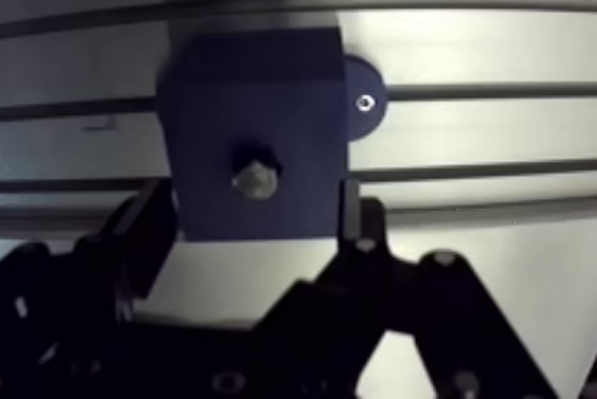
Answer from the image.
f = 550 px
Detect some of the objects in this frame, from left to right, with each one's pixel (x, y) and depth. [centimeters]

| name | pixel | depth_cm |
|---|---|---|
| black plastic object | [253, 124] | 21.2 |
| black plastic object | [367, 98] | 27.3 |

